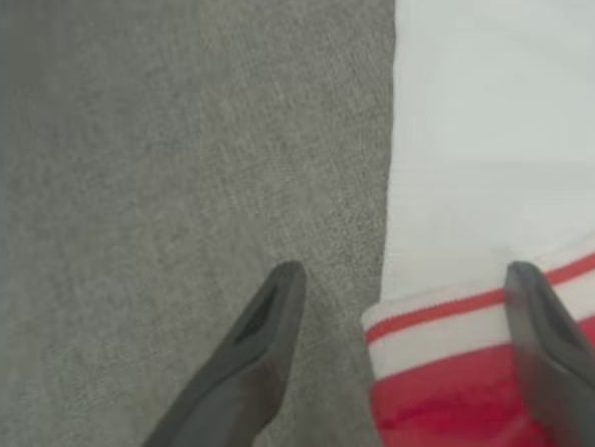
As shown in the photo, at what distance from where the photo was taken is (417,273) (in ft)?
0.378

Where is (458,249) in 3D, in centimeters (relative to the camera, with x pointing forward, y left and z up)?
(11.4, -3.8, -0.6)

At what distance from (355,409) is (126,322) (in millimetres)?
60

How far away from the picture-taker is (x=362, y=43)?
0.477ft

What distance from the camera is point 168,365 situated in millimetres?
123

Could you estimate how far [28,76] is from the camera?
16.7 cm

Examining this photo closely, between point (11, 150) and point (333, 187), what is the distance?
0.095m

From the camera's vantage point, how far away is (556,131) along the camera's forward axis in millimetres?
118

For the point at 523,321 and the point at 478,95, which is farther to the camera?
the point at 478,95

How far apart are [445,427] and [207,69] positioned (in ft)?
0.383

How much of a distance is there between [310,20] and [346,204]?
6.2 centimetres

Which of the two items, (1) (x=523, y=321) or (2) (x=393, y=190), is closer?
(1) (x=523, y=321)

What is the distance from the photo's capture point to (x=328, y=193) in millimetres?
130

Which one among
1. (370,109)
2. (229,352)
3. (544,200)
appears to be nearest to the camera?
(229,352)

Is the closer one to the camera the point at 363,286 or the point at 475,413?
the point at 475,413

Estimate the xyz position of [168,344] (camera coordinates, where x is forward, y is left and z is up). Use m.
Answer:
(0.125, 0.030, -0.029)

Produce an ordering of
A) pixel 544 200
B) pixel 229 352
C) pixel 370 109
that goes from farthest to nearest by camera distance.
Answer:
1. pixel 370 109
2. pixel 544 200
3. pixel 229 352

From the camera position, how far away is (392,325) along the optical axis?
0.110 m

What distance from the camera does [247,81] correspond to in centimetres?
14.8

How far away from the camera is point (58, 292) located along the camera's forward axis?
0.453ft

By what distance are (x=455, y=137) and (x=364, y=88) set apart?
31 mm

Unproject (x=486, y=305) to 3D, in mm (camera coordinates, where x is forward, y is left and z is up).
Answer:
(105, -42, -18)

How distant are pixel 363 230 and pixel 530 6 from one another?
0.268 ft
